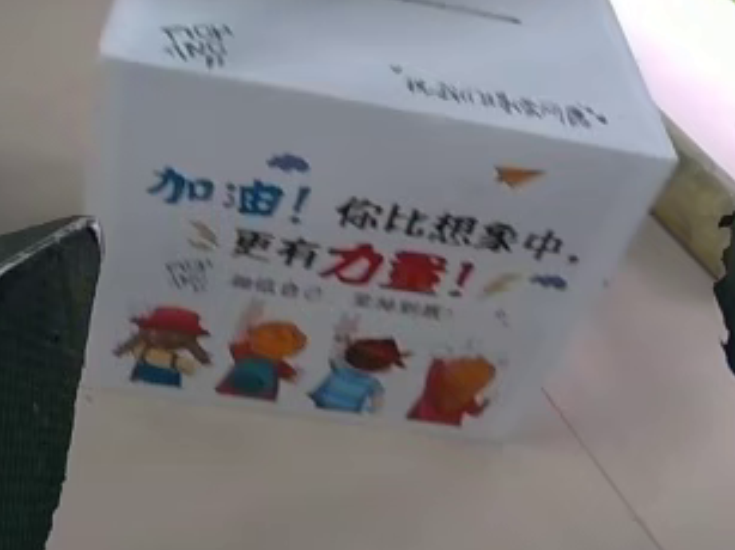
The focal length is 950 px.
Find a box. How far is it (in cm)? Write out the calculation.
Position in the image: (357, 225)
Opposite edges: (99, 130), (652, 201)
Apparent size = √((652 - 99)² + (201 - 130)²) = 558 px
Real size ≈ 17.2 cm
Depth = focal length × real size / apparent size = 950 × 17.2 / 558 = 29.3 cm
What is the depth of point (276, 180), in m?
0.294
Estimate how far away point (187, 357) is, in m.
0.340
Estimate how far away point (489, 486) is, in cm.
36.4
